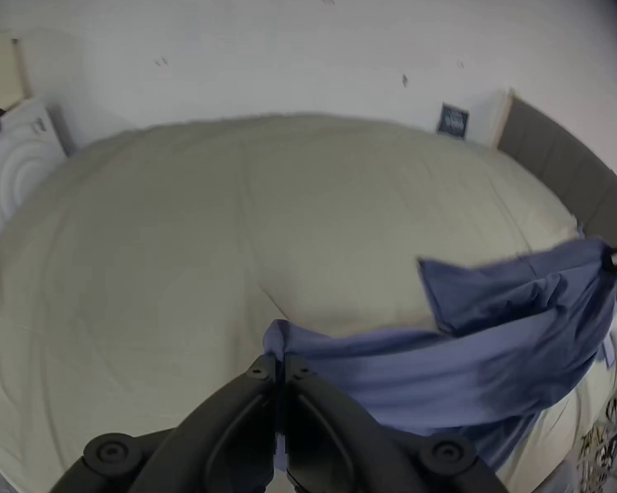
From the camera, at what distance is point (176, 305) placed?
0.858ft

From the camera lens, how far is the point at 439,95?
2.755 ft

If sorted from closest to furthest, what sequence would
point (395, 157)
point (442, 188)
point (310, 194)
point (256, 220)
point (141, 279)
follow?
point (141, 279)
point (256, 220)
point (310, 194)
point (442, 188)
point (395, 157)

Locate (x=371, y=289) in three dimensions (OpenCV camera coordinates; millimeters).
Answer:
(85, 57, 307)

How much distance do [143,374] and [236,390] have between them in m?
0.23

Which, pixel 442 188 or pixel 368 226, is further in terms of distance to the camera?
pixel 442 188

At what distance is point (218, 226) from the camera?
359 mm

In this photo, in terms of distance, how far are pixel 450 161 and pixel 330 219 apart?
0.54 meters

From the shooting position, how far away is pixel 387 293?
304 mm

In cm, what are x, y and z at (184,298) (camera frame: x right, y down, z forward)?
(-15.9, 6.7, 27.0)

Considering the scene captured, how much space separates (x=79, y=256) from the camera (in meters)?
0.29

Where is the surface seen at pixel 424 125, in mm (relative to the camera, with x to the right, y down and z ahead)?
(564, -569, 948)

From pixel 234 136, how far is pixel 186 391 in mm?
641

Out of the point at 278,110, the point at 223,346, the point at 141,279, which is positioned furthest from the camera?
the point at 278,110

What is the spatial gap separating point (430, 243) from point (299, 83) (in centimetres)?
79.1

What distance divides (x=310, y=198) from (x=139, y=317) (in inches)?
13.35

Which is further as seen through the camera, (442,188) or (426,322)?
(442,188)

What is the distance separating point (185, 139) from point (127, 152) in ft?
0.68

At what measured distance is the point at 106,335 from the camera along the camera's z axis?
0.21m

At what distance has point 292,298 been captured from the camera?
0.944 feet

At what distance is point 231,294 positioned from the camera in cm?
28.2

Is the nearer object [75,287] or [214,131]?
[75,287]

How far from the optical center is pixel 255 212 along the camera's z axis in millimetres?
387
